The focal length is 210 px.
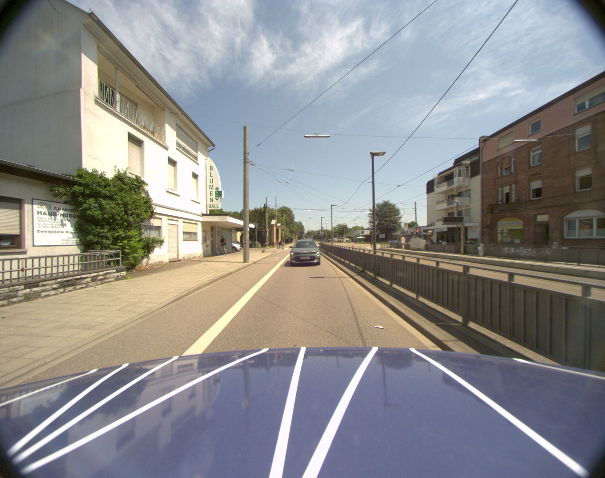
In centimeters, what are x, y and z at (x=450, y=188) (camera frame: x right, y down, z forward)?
(2173, -780, 3150)

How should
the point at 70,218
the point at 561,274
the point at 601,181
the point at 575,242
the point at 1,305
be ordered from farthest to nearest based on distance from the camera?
the point at 575,242
the point at 601,181
the point at 561,274
the point at 70,218
the point at 1,305

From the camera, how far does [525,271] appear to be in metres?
11.0

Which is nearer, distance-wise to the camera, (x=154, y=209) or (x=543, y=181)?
(x=154, y=209)

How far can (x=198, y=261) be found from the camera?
1512 centimetres

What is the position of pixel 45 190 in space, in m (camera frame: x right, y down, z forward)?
(-8.41, -1.65, 6.93)

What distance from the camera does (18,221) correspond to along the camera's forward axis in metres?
6.35

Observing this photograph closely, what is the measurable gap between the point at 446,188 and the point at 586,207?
51.7ft

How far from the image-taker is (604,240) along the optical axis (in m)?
16.6

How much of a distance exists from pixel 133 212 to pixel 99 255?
279 cm

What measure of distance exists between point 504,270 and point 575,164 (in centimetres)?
1596

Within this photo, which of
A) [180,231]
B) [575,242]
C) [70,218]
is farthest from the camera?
[575,242]

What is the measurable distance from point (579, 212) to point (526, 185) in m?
5.47

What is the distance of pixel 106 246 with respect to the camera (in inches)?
338

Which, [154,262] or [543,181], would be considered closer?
[154,262]

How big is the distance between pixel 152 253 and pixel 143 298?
6.93 meters

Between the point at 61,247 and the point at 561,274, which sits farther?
the point at 561,274

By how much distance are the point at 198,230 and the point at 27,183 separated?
10.7 metres

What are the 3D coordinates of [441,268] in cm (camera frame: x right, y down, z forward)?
(830, 163, 1277)

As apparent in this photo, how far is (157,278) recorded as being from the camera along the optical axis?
901 centimetres

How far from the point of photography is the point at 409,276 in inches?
202

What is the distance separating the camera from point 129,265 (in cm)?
932

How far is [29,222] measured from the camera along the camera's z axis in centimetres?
656
